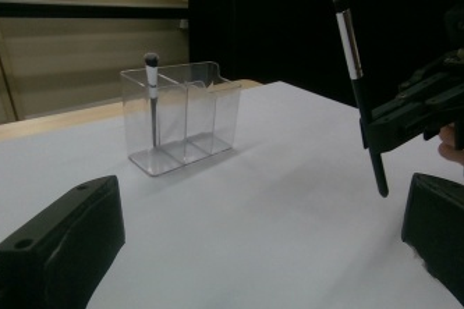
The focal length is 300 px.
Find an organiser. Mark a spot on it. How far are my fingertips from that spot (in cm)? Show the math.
Where the fingertips would meet: at (258, 187), depth ≈ 11.4 cm
Organiser: at (181, 124), depth ≈ 32.1 cm
Ahead = object depth - fingertip depth = 32.1 - 11.4 = 20.7 cm
Right of the fingertips ≈ -6.4 cm
Down from the fingertips ≈ -5.3 cm
Straight-line distance = √(ahead² + right² + down²) = √(20.7² + (-6.4)² + (-5.3)²) = 22.3 cm
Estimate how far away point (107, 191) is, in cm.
8.0
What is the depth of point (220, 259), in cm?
24.5
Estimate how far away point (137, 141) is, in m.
0.323
